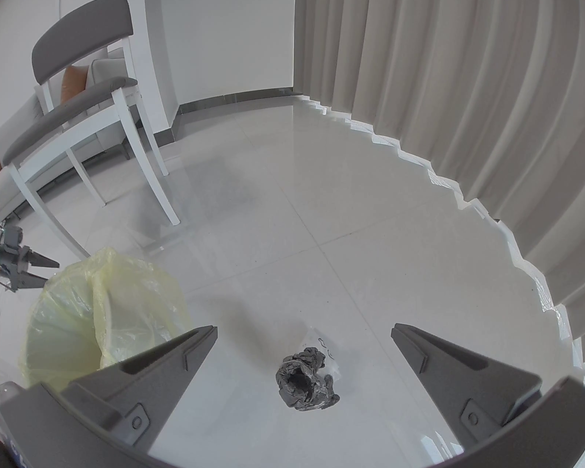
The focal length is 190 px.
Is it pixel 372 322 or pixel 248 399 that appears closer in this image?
pixel 248 399

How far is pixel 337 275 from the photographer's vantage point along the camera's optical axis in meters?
0.46

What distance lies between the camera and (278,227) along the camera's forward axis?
1.836 feet

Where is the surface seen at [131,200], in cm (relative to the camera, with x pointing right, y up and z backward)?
(-68.7, 14.1, -66.3)

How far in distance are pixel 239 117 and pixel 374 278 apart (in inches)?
55.03

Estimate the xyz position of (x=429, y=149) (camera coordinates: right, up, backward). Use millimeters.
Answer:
(684, 429, -771)

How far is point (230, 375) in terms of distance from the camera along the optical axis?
0.31m

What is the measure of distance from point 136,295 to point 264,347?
25.6 cm

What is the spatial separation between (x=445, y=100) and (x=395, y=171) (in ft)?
1.37

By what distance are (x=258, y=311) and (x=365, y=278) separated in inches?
10.58

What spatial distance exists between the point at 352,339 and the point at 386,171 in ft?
2.34

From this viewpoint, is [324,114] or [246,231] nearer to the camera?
[246,231]

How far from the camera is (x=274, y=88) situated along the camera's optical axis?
1614 mm

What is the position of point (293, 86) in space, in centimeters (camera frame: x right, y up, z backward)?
(-0.1, 150.0, -164.4)

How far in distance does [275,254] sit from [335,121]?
115.7cm

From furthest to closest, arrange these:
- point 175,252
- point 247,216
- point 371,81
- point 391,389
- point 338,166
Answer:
point 371,81 → point 338,166 → point 247,216 → point 175,252 → point 391,389

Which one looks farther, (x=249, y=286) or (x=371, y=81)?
(x=371, y=81)

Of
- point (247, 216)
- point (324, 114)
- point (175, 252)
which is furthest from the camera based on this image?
point (324, 114)

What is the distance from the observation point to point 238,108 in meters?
1.45

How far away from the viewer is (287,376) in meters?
0.21

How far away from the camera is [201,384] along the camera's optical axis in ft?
0.97

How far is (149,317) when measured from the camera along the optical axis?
0.680 ft

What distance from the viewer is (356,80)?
1021 mm
